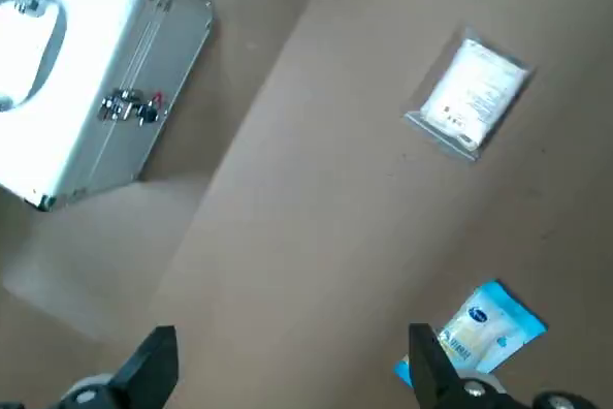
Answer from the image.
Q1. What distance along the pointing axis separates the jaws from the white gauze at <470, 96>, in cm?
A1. About 29.0 cm

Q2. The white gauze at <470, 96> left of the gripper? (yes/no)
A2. No

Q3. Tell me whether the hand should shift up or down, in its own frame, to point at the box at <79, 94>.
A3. Up

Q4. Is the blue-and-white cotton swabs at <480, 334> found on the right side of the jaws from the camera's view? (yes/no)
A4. Yes

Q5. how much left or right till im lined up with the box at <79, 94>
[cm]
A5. 20.3 cm to the left

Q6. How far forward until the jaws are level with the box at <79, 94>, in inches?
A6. About 8.2 in

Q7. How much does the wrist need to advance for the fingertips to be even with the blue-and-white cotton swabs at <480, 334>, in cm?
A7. About 32.3 cm

